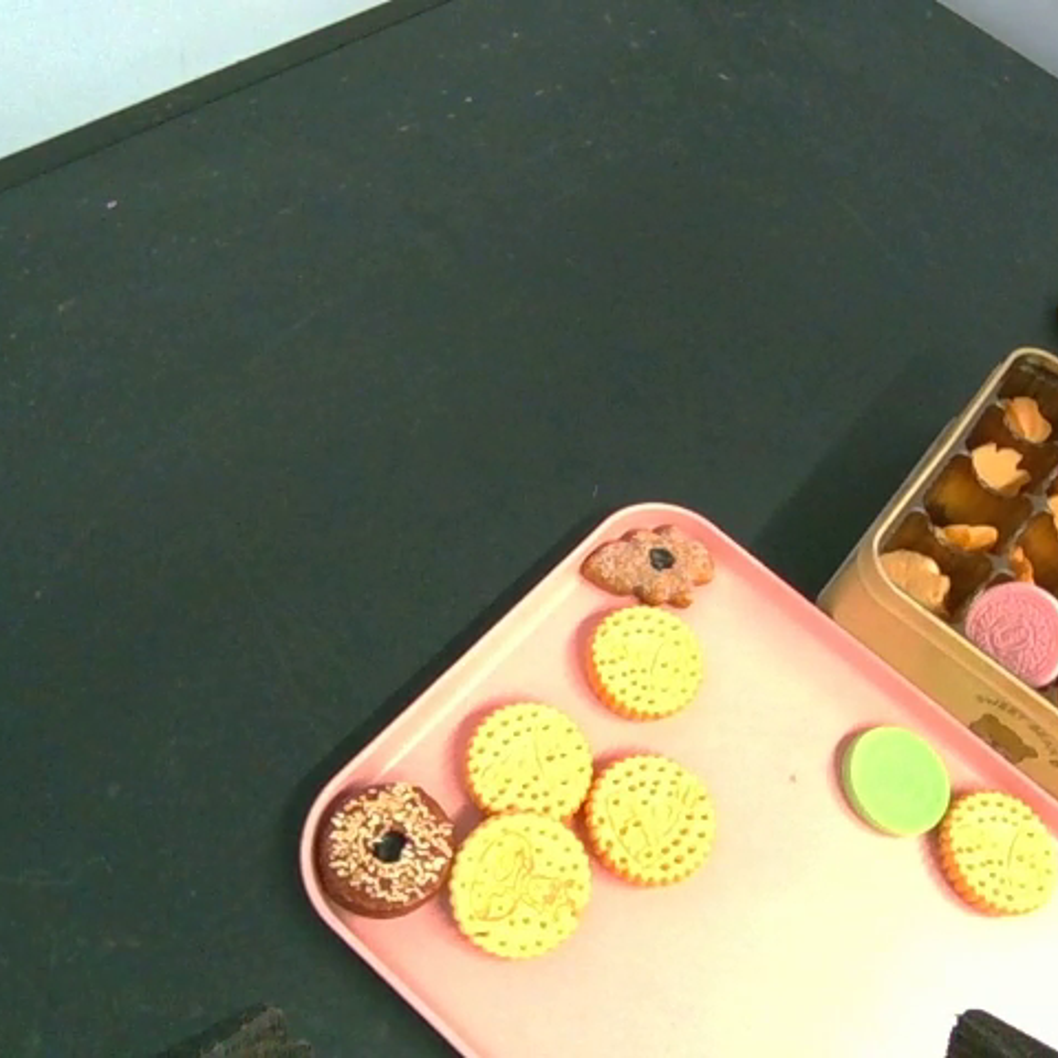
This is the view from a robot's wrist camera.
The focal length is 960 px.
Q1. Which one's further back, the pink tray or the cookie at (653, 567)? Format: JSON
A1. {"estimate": "cookie"}

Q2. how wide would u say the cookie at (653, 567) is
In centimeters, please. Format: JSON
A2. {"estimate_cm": 5}

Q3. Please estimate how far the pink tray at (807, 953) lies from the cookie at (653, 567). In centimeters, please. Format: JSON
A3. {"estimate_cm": 16}

